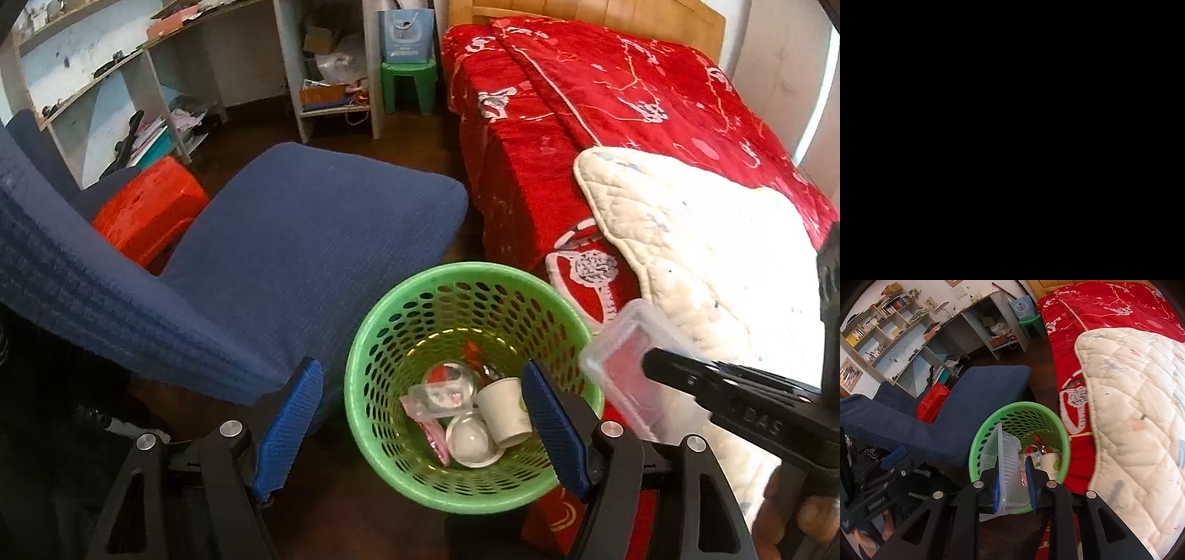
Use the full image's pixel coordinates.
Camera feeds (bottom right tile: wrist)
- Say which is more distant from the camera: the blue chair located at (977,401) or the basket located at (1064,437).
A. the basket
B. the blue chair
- B
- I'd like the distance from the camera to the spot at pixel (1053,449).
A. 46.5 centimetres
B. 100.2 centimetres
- A
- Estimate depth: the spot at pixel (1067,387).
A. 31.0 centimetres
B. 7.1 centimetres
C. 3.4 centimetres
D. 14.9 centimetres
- A
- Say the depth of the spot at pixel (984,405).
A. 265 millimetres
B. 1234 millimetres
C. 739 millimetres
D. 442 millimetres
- D
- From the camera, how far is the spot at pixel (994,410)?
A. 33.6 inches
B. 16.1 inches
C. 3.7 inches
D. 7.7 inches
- B
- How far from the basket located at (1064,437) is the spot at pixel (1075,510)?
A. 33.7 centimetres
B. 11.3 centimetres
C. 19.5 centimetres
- C
